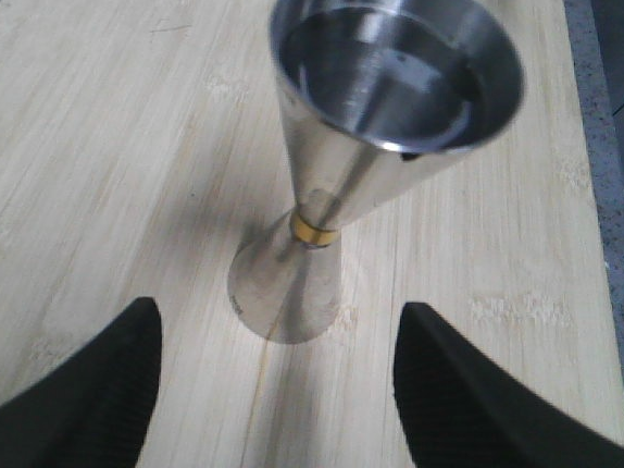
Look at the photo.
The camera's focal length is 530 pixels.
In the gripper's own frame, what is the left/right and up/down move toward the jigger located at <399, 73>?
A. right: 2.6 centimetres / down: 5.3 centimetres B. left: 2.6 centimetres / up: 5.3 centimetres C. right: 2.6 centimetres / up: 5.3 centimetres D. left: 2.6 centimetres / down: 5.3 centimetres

C

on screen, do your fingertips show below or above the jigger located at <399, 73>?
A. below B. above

A

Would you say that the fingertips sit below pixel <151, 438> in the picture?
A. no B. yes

A

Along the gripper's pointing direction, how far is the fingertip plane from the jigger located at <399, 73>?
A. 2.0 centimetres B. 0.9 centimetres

A

